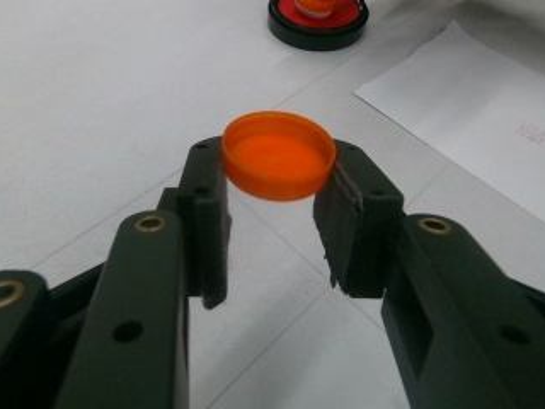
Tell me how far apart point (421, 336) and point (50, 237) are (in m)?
0.156

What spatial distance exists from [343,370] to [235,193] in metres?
0.091

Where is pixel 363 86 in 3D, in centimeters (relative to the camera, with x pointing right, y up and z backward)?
(5.6, 7.3, -23.1)

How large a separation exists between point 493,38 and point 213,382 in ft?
0.937

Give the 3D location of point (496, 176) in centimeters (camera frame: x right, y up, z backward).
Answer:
(11.5, 1.5, -19.8)

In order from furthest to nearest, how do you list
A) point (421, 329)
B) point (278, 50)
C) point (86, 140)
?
point (278, 50), point (86, 140), point (421, 329)

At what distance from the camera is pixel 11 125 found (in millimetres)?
196

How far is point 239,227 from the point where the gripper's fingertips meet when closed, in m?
0.066

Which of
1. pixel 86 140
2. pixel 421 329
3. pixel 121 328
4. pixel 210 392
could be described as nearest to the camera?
pixel 121 328

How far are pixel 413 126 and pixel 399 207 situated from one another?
146 millimetres

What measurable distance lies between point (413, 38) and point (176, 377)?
279mm

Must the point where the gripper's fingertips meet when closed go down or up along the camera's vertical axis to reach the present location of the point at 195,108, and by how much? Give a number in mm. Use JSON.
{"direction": "up", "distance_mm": 51}

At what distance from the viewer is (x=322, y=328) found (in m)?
0.148

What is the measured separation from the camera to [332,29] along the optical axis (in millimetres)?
243

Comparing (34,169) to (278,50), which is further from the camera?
(278,50)

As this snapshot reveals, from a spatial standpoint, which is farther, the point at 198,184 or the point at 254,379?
the point at 254,379

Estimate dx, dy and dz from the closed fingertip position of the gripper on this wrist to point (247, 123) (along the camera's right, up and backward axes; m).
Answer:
(-0.005, 0.020, -0.003)

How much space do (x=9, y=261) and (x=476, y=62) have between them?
29.2cm

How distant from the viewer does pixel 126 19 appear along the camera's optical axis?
0.259 metres

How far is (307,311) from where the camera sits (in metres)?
0.151

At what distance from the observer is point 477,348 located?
0.053 m

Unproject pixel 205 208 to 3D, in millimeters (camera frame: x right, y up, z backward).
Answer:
(-15, -1, -80)

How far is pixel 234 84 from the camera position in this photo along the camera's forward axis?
227 mm

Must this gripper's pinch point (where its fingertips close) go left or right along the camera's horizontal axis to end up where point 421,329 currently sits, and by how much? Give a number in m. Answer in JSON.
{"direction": "right", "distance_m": 0.033}

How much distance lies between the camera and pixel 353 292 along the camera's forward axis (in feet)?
0.304

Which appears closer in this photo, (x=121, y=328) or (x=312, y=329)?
(x=121, y=328)

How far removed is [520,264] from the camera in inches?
6.69
